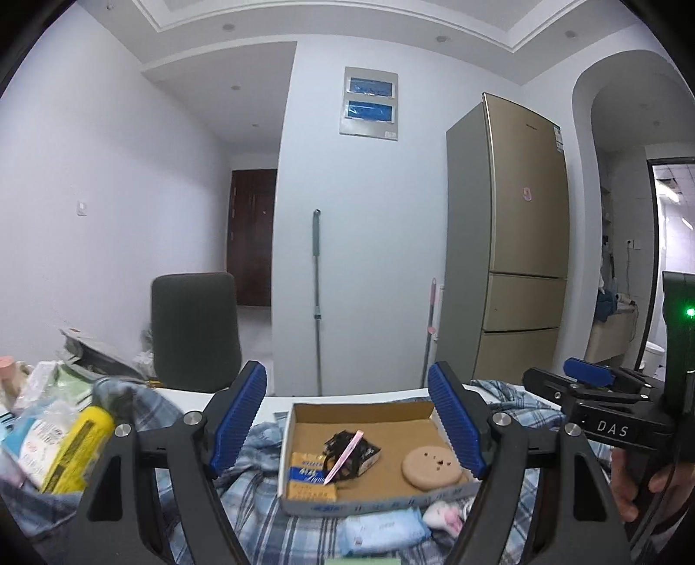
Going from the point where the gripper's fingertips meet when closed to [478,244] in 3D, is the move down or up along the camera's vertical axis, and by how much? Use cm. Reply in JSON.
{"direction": "up", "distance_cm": 25.2}

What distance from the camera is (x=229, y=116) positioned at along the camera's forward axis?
7.528 feet

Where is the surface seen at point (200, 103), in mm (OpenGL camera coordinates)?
(-1471, 1911, -1867)

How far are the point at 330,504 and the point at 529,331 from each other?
119.6 centimetres

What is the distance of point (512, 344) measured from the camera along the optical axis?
103.3cm

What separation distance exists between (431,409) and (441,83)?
72.09 inches

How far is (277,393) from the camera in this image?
1498mm

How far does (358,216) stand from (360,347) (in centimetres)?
72.7

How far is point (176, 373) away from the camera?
0.898 meters

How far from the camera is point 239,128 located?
2.683 metres

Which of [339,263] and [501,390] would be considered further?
[339,263]

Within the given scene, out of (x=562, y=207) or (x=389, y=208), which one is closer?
(x=562, y=207)

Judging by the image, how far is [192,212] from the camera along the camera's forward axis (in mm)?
2615

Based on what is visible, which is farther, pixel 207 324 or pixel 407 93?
pixel 407 93

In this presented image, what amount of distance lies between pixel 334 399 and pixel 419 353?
3.827ft

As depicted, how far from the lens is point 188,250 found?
2641 mm

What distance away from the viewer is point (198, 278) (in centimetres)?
87.5

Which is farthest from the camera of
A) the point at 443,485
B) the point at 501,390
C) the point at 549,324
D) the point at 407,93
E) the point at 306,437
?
the point at 407,93

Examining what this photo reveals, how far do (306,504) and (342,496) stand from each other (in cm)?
6.2

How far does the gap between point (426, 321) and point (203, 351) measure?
1.181 m

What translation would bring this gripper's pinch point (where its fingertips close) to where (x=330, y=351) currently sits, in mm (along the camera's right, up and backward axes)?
(-92, -289, -1351)

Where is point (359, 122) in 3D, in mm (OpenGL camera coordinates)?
(67, 958, -1279)

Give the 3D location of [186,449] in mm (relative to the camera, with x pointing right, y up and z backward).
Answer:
(-50, -49, -62)

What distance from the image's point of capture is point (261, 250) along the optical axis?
12.543 ft

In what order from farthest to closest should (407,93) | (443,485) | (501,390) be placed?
(407,93) > (501,390) > (443,485)

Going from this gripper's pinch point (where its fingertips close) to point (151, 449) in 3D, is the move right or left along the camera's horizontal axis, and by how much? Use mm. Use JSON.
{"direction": "left", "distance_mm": 66}

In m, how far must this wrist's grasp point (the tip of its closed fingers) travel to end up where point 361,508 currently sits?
0.206
